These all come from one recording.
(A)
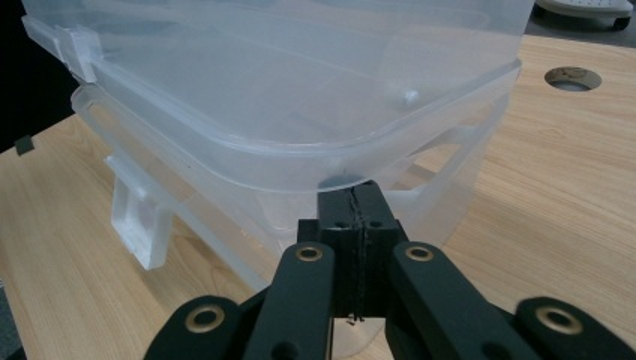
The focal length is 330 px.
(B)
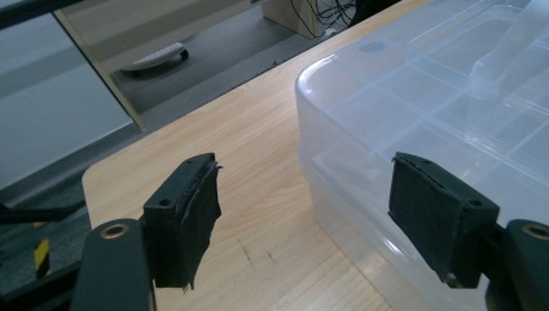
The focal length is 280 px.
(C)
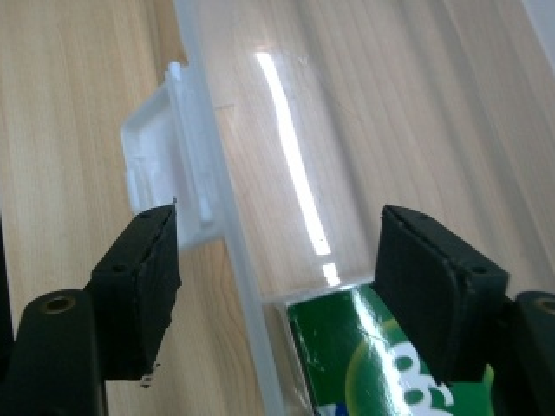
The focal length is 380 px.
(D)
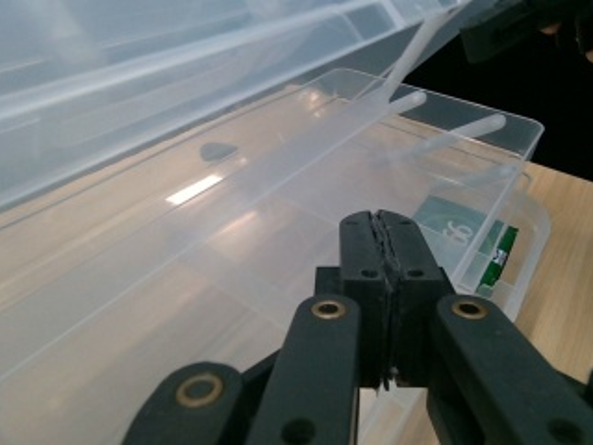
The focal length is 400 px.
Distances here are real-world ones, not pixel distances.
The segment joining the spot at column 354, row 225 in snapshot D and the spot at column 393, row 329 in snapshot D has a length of 3.8 cm.
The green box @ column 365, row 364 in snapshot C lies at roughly 14.0 cm from the camera.
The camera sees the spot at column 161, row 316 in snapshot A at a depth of 23.8 cm.
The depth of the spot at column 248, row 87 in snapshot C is 24.4 cm.
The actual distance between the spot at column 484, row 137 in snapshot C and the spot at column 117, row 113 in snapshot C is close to 23.5 cm.
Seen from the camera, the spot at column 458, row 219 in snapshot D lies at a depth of 31.6 cm.
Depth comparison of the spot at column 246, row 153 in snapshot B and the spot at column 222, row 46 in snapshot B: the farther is the spot at column 222, row 46 in snapshot B.
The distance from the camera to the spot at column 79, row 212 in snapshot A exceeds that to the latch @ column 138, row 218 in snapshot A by 12.1 cm.
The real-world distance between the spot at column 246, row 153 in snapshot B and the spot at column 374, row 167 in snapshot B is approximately 24.4 cm.
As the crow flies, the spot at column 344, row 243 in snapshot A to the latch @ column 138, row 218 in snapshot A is 18.3 cm.
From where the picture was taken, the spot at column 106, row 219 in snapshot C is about 21.6 cm away.
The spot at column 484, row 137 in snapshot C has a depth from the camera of 25.2 cm.
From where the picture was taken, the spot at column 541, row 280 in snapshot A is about 21.1 cm away.
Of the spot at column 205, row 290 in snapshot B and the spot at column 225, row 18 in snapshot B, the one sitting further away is the spot at column 225, row 18 in snapshot B.
